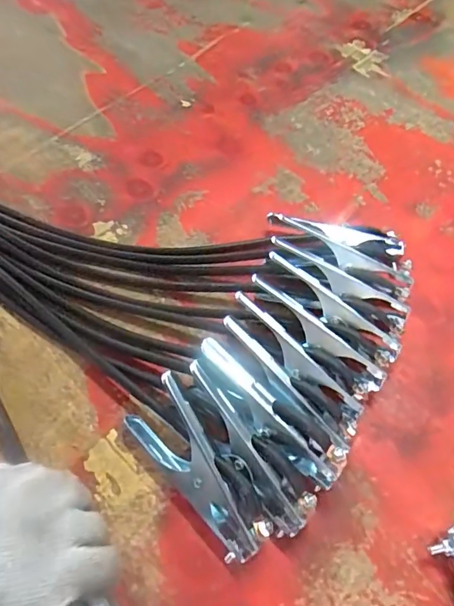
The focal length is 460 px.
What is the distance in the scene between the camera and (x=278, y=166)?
54.1cm

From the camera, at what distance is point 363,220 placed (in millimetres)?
499

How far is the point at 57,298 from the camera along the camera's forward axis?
0.452m

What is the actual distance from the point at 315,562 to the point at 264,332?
0.585 ft

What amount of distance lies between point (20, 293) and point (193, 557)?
288 mm

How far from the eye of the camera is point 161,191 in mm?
527

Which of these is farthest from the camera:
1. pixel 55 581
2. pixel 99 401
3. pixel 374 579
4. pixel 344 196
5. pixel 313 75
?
pixel 313 75

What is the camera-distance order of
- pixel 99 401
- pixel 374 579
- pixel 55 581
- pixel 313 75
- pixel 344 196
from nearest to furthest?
pixel 55 581, pixel 374 579, pixel 99 401, pixel 344 196, pixel 313 75

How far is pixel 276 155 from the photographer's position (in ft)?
1.815

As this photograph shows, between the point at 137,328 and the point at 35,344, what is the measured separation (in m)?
0.094

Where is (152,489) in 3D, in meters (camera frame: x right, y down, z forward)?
(-0.057, 0.144, 0.366)

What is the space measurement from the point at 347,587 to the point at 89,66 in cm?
69.9

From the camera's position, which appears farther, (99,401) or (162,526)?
(99,401)

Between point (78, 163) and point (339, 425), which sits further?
point (78, 163)

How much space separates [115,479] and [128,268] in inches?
7.87

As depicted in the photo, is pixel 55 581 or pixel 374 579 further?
pixel 374 579

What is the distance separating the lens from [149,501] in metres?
0.361

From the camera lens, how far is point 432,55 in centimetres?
65.2

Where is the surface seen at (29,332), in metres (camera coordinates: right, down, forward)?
(-0.185, 0.027, 0.439)

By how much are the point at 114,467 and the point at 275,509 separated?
5.13 inches

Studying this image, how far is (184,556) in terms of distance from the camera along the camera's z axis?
0.341 metres

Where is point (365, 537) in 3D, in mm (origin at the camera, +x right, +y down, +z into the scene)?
(101, 170, 341)

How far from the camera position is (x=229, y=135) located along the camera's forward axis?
56.8 centimetres
